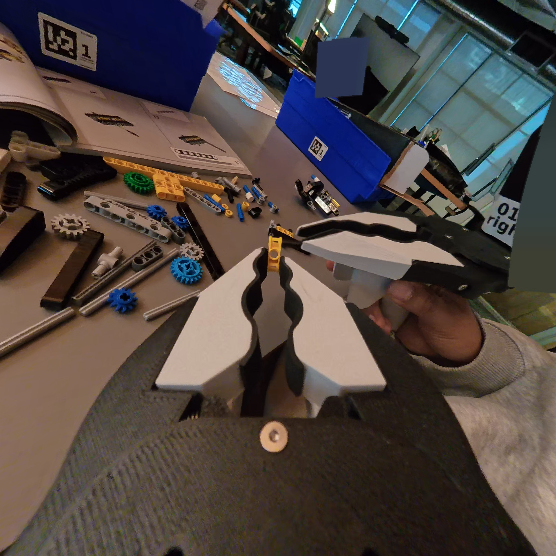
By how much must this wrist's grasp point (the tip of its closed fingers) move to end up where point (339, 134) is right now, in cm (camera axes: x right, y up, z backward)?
(11.8, 26.1, -29.6)

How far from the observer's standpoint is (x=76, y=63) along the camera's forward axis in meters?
0.225

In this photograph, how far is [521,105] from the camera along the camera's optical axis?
4.385 m

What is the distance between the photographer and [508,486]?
12.8cm

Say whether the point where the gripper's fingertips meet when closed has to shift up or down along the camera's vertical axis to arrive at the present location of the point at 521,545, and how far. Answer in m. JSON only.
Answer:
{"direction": "down", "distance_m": 0.061}

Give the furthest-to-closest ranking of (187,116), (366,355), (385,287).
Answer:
(187,116) → (385,287) → (366,355)

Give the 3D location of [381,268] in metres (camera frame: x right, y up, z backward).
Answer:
(0.063, 0.006, -0.141)

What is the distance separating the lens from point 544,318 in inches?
121.79

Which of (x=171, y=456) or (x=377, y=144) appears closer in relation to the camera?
(x=171, y=456)

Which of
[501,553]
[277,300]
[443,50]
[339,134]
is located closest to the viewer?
[501,553]

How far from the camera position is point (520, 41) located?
3.796m

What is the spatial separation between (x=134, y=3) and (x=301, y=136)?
0.348 m

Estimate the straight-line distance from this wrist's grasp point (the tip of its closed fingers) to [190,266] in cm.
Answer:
6.4

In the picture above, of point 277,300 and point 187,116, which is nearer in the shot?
point 277,300

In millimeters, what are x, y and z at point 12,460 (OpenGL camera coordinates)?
(-95, -65, -83)

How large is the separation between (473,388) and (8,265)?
330 millimetres

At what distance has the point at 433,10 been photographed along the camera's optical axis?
15.008ft

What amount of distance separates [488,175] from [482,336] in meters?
6.262

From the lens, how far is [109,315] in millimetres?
127

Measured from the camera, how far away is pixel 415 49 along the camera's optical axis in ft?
16.244

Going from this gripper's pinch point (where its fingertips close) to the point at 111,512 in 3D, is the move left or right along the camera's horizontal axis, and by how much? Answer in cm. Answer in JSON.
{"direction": "left", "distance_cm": 2.9}

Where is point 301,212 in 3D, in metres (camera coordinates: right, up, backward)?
(0.034, 0.094, -0.334)

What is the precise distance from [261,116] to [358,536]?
2.033ft

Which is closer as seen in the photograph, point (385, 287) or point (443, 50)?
point (385, 287)

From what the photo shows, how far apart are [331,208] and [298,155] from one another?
0.210 metres

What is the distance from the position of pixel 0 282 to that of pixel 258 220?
0.653ft

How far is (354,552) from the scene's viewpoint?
0.037 m
